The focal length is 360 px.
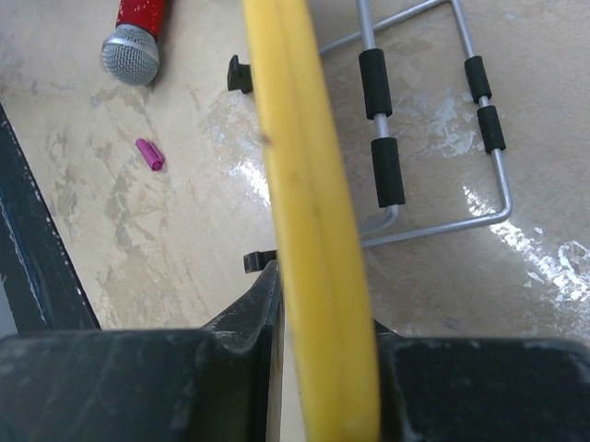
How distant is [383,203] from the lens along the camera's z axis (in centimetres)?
14.0

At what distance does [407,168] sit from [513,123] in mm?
64

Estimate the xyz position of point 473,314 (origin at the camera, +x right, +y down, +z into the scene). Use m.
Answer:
(0.097, 0.050, 0.204)

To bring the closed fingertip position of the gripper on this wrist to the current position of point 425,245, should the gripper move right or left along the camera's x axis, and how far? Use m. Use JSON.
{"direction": "right", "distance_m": 0.077}

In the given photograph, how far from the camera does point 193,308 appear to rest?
0.31 meters

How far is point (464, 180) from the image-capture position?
216 millimetres

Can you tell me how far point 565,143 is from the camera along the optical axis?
7.63 inches

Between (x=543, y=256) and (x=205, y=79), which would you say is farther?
(x=205, y=79)

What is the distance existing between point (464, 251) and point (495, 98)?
94 mm

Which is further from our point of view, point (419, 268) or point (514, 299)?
point (419, 268)

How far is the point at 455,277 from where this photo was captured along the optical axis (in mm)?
211

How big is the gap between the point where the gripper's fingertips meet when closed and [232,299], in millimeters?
153

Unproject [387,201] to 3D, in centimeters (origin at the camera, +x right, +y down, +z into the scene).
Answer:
(3.3, -1.0, 13.9)

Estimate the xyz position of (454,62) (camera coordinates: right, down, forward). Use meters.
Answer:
(0.096, -0.104, 0.228)

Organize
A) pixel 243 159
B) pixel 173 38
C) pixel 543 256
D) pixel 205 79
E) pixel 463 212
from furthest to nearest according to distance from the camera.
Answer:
pixel 173 38 → pixel 205 79 → pixel 243 159 → pixel 463 212 → pixel 543 256

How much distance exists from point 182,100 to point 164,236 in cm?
13.1

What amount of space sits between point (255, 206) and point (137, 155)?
0.539 feet

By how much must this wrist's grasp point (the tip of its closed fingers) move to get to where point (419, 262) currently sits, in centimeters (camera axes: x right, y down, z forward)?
(7.4, 0.4, 7.3)

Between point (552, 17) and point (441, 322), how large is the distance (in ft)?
0.61

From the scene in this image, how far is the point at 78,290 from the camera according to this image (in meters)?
0.38

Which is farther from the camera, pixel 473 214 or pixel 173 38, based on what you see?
pixel 173 38

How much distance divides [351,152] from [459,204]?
81 millimetres

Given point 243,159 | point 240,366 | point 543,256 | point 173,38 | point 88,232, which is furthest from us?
point 88,232

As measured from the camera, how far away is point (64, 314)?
0.39m

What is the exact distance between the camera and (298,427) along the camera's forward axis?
0.25m

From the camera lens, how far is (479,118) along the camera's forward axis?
8.32 inches

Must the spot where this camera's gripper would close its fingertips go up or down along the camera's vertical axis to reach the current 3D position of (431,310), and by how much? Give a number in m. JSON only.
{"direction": "down", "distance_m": 0.032}
